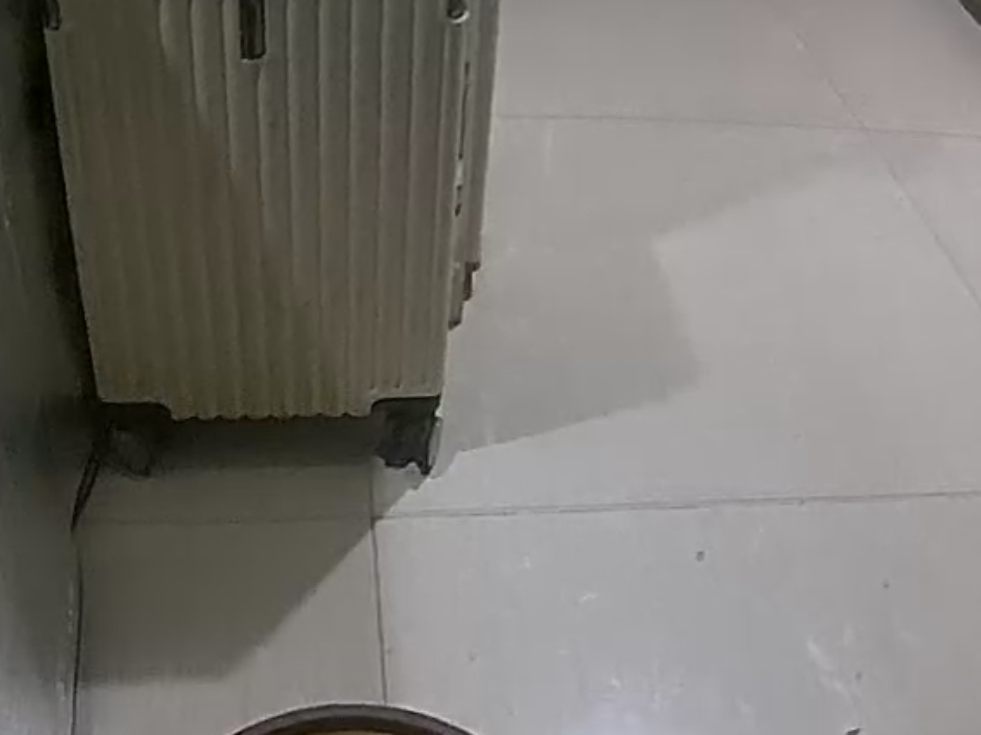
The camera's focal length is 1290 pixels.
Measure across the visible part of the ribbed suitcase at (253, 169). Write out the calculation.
True size ≈ 34.7 cm
Endpoints: (65, 174), (466, 165)
Size in pixels = √((466 - 65)² + (174 - 165)²) = 401 px
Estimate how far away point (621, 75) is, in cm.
196.6
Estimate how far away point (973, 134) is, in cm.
190.6
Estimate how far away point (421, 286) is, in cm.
117.4
